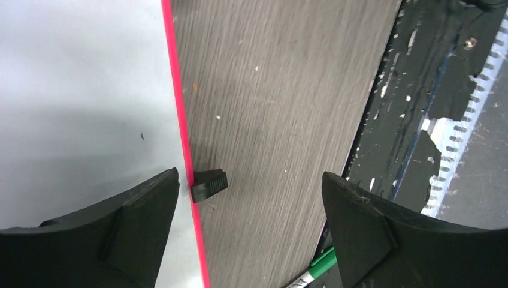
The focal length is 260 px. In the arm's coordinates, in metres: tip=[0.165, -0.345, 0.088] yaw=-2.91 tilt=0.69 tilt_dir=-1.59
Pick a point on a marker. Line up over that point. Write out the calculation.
Marker: pixel (323, 263)
Where the gripper would land: (233, 149)
Gap right in the image ≈ 0.090 m
Gap up in the image ≈ -0.123 m
Image right, in the arm's axes = (cos(yaw), sin(yaw)) = (cos(-2.91), sin(-2.91)) = (-0.973, -0.230)
Image up, in the arm's axes = (-sin(yaw), cos(yaw)) = (0.230, -0.973)
Move = gap right × image right + gap up × image up = 0.090 × (-0.973, -0.230) + (-0.123) × (0.230, -0.973) = (-0.116, 0.099) m
Target = tip + move = (0.165, -0.345) + (-0.116, 0.099) = (0.049, -0.246) m
Length of the move = √((-0.116)² + 0.099²) = 0.153 m
Lined up before moving (within 0.02 m)? 0.153 ≥ 0.02, so no
